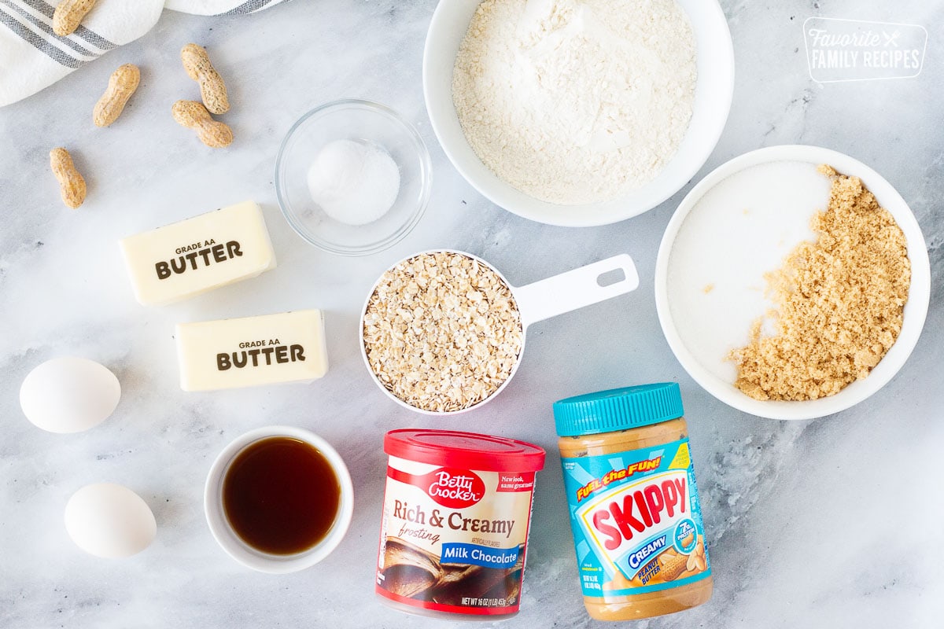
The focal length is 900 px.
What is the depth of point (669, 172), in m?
0.496
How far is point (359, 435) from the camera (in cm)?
53.7
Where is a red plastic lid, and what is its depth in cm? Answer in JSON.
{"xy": [462, 449], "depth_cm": 45.5}
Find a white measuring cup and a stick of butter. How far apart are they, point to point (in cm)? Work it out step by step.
White measuring cup: pixel (530, 303), depth ≈ 50.9 cm
Stick of butter: pixel (198, 254), depth ≈ 50.4 cm
Gap in the image plane ≈ 18.8 cm
Depth gap = 50.9 - 50.4 = 0.5 cm
Straight-line distance = sqrt(gap in the image plane^2 + depth gap^2) = sqrt(18.8^2 + 0.5^2) = 18.8 cm
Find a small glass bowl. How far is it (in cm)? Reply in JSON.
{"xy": [364, 131], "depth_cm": 54.0}
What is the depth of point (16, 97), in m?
0.525
